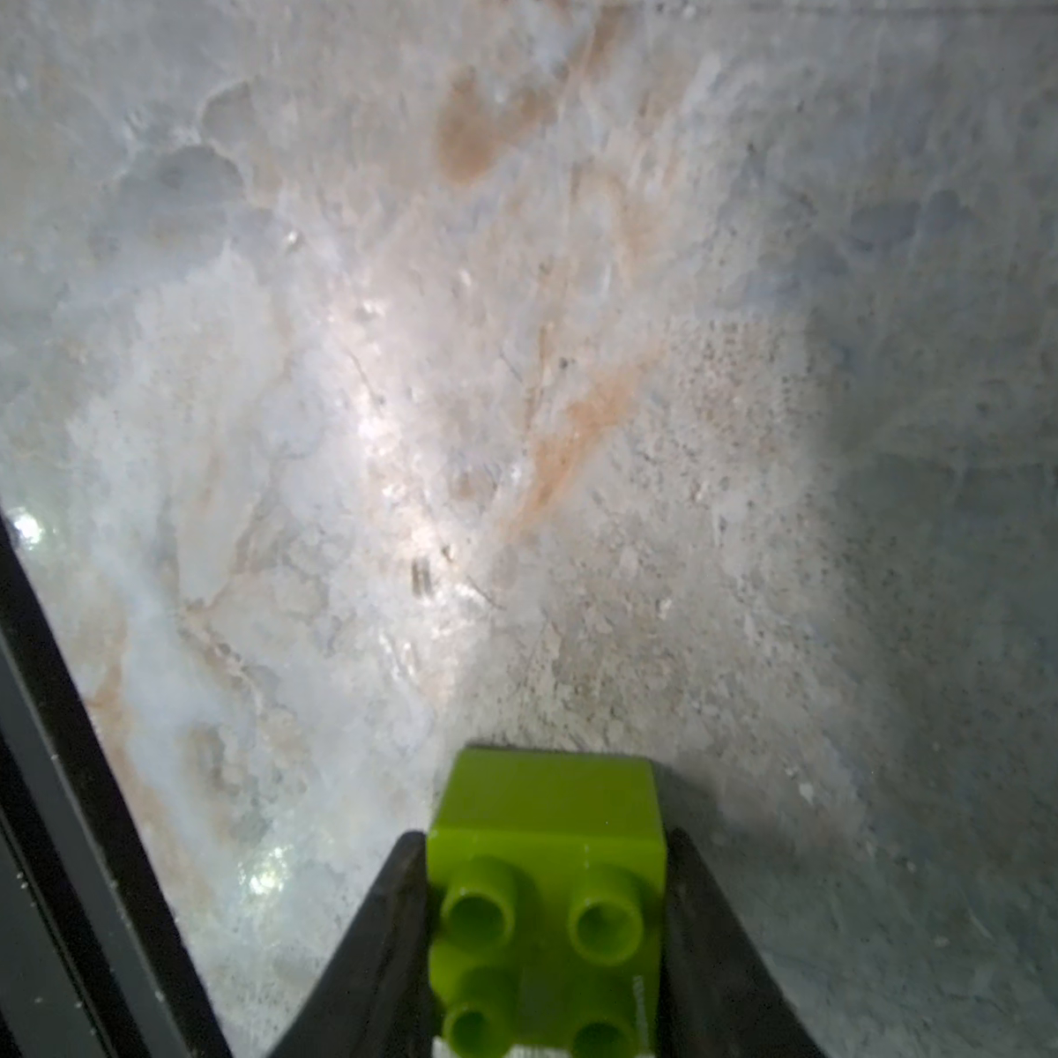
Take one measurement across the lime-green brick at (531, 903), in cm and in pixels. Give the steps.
Real span ≈ 2.9 cm
Edges: (433, 903), (661, 903)
Span in the image = 661 - 433 = 228 px
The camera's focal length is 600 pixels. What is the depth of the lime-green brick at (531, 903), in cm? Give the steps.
Distance from the camera = focal length * real span / span in the image = 600 * 2.9 / 228 = 7.6 cm
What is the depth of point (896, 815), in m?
0.09
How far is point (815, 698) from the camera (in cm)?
9.1
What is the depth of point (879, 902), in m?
0.10
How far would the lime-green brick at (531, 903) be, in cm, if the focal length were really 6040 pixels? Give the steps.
Distance from the camera = focal length * real span / span in the image = 6040 * 2.9 / 228 = 76.8 cm
